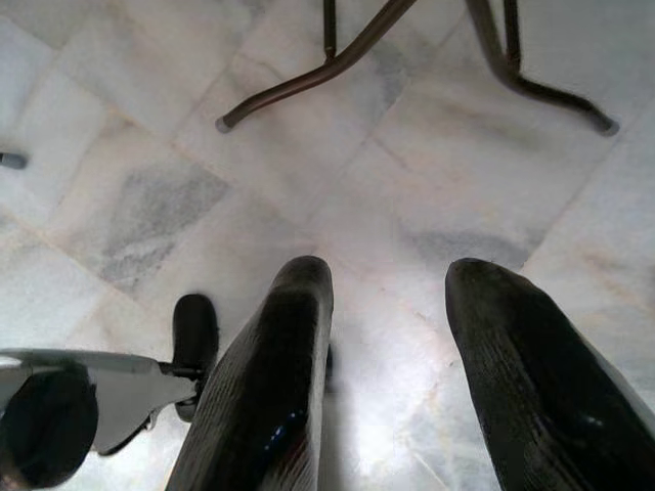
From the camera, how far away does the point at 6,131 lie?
73.1cm

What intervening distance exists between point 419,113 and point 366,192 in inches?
6.33

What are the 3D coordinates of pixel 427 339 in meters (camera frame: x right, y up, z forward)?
(0.155, -0.147, 0.638)

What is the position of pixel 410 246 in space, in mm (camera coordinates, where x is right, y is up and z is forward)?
(133, -3, 656)

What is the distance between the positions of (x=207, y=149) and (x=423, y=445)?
1.923 feet

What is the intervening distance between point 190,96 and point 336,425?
0.596m

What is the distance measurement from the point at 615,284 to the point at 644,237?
89 millimetres

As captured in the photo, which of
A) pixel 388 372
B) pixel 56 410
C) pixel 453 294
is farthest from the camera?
pixel 388 372

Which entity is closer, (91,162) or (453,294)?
(453,294)

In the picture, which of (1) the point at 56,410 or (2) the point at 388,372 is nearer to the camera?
(1) the point at 56,410

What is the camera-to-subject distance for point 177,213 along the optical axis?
68.7 cm

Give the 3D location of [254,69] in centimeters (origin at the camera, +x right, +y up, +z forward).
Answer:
(-12.6, 30.3, 70.8)

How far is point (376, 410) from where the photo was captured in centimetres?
63.1

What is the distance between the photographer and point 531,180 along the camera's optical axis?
660mm

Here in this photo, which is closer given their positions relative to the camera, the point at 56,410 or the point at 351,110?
the point at 56,410

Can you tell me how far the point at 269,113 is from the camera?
696mm

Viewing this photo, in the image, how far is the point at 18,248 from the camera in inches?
27.70

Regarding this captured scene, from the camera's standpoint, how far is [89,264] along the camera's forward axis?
2.263 feet

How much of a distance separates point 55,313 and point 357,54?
629 mm

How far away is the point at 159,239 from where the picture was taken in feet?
2.246

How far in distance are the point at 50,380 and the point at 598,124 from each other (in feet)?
2.467

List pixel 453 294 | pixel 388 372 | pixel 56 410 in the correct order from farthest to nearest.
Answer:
1. pixel 388 372
2. pixel 56 410
3. pixel 453 294

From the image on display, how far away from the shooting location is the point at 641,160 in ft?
2.151
